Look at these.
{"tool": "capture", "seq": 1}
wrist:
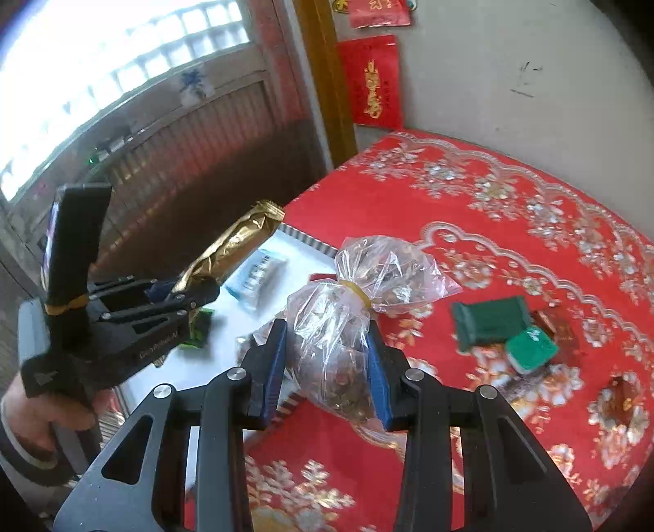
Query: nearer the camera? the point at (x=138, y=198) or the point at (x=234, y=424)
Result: point at (x=234, y=424)
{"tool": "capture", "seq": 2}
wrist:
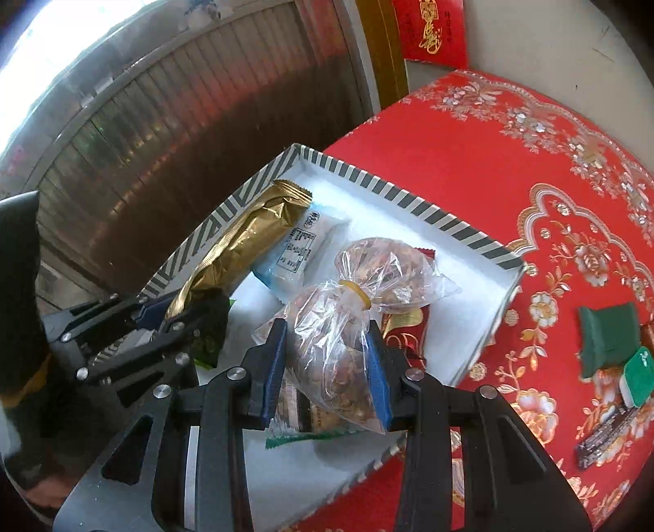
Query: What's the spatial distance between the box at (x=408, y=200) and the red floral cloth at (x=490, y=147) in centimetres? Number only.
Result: 16.0
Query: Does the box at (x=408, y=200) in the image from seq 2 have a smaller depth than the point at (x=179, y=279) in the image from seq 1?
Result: yep
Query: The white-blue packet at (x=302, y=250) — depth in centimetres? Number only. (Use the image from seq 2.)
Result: 17.9
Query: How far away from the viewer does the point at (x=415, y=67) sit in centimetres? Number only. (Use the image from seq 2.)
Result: 44.2
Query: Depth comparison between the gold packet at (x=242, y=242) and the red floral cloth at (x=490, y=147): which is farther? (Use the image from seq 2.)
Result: red floral cloth
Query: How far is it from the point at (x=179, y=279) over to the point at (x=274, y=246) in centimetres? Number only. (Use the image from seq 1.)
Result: 17.0
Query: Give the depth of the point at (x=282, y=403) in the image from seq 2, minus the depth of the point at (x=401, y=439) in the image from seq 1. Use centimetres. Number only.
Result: -4.7
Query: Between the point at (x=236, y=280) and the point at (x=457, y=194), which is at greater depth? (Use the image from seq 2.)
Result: point at (x=457, y=194)
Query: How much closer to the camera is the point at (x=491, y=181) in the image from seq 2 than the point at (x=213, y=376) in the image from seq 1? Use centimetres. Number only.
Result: 5.0
